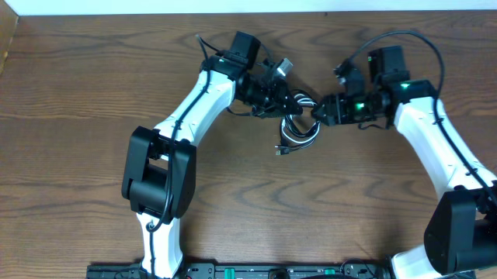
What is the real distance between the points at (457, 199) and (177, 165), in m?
0.355
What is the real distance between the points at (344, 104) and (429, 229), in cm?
31.6
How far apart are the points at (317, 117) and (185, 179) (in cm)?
39.7
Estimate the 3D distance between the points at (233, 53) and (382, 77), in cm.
28.3
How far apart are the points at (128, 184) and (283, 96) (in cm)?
38.8
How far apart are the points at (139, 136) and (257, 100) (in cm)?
30.9
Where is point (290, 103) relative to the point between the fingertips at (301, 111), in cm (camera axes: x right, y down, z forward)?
-2.6, -1.9, -0.7
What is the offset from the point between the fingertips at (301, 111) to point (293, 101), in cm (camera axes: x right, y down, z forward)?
-2.0, -2.3, -2.0
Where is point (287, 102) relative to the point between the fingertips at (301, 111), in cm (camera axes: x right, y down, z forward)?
-3.3, -2.1, -0.7
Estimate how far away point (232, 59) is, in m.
0.697
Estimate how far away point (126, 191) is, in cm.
52.2
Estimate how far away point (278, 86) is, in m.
0.732
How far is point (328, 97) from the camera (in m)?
0.737
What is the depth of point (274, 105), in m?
0.721
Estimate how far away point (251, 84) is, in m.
0.727
